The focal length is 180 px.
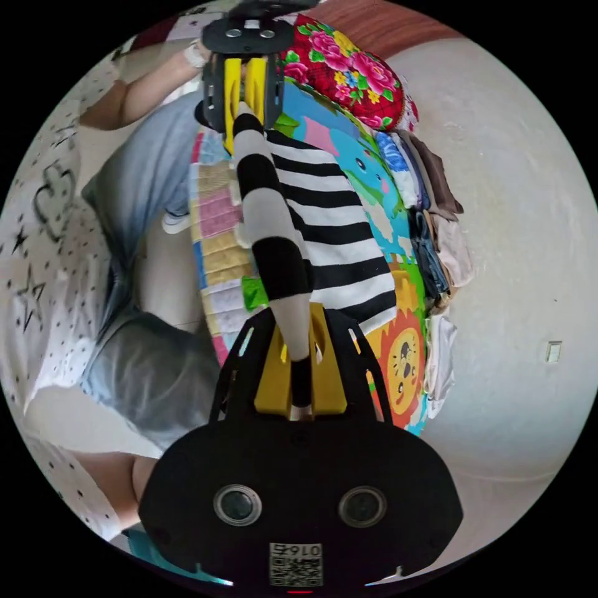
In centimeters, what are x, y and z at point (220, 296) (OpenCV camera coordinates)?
(-12.9, -1.3, 26.9)

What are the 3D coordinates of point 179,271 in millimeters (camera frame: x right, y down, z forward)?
(-580, -157, 725)

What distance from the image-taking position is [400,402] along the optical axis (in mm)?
461

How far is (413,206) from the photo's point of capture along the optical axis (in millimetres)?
628

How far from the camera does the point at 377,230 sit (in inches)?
18.16

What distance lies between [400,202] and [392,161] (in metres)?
0.20

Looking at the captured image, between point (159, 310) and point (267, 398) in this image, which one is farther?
point (159, 310)

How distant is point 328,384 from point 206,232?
31.0cm

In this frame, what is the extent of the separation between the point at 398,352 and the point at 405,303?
0.535 ft

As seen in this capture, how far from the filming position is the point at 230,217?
10.48 inches

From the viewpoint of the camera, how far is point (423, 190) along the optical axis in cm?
55.7

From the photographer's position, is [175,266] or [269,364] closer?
[269,364]

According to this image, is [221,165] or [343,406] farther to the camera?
[221,165]

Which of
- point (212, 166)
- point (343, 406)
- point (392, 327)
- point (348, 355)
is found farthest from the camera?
point (392, 327)

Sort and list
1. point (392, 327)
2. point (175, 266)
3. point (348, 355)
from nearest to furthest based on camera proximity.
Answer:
point (348, 355) < point (392, 327) < point (175, 266)

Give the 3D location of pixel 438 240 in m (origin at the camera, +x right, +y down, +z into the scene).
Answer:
(0.530, -0.242, 0.528)

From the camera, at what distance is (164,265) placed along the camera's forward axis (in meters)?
0.69

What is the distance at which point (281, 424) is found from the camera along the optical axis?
49 mm

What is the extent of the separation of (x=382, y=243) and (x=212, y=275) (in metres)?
0.46

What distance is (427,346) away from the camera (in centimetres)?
61.4

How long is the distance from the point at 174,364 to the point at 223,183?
1.191ft

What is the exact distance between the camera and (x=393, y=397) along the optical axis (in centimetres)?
43.3

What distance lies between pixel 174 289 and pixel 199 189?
62.2 cm
